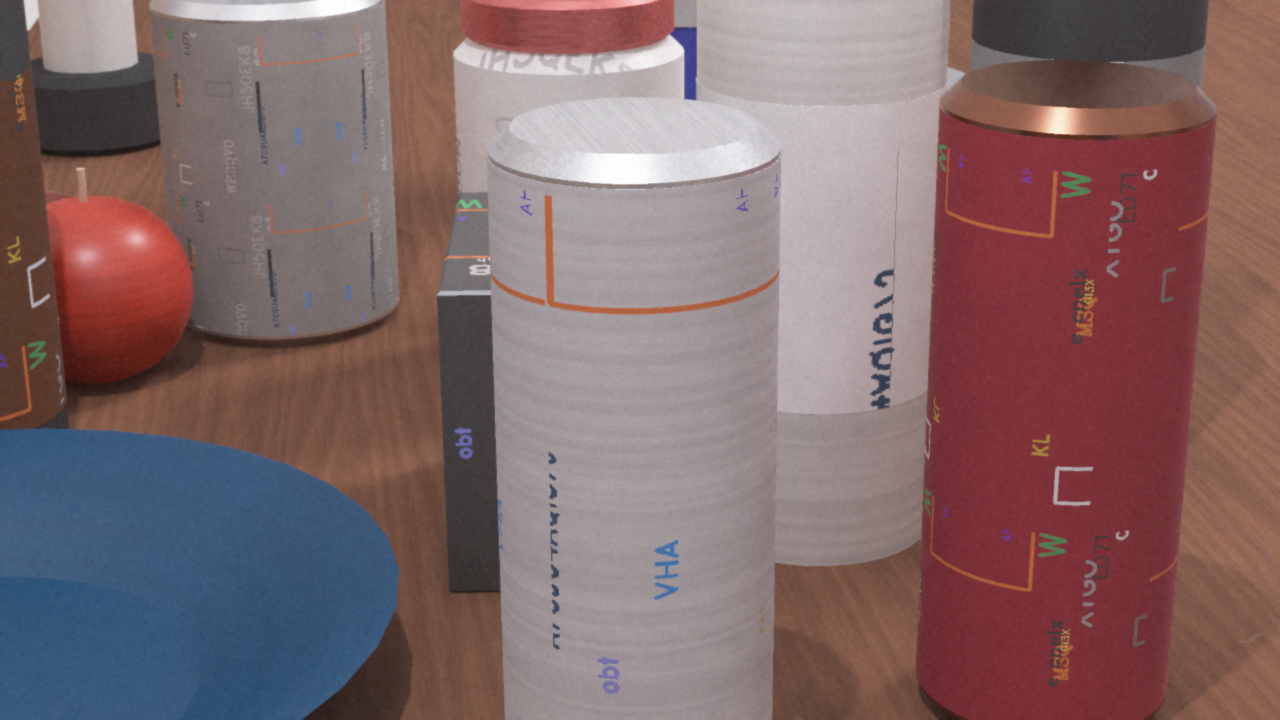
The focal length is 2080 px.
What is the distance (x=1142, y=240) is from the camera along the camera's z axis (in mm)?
389

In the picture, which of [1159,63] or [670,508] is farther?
[1159,63]

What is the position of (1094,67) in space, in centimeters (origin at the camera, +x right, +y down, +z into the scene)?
(9.1, -5.9, 41.9)

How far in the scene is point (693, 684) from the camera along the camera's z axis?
38.5 centimetres

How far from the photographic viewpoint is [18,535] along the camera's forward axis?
51.0 cm

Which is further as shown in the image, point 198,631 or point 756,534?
point 198,631

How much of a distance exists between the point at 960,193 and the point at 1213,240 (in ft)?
1.33

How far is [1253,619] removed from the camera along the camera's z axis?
1.584 ft

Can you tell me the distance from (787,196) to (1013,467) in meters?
0.10

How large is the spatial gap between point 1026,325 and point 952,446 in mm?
33

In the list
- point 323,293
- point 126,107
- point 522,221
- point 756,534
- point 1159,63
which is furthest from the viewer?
point 126,107

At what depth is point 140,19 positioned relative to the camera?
48.09 inches

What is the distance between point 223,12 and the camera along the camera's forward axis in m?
0.63

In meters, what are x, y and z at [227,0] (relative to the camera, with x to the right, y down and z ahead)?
(-0.127, -0.111, 0.640)

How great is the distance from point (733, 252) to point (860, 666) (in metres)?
0.14

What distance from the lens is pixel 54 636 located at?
470mm

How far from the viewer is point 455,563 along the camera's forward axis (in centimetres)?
49.6

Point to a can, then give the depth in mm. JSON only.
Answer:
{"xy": [1060, 387], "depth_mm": 398}
